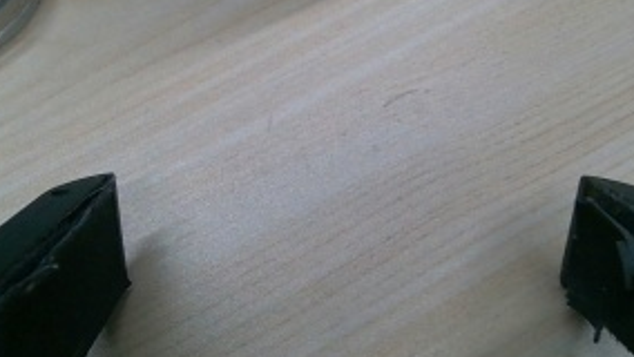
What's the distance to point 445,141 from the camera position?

11.3 cm

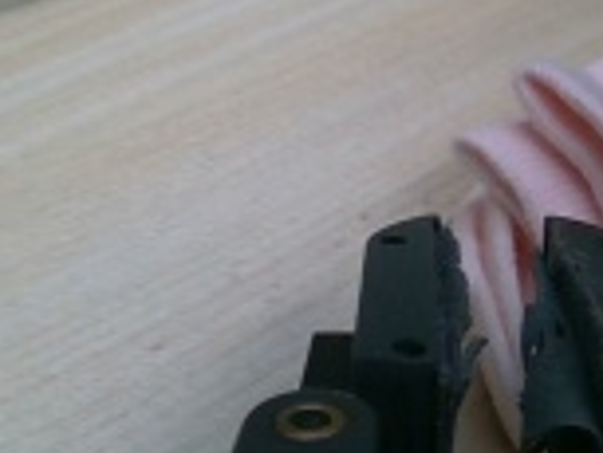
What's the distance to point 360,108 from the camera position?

15.0 cm

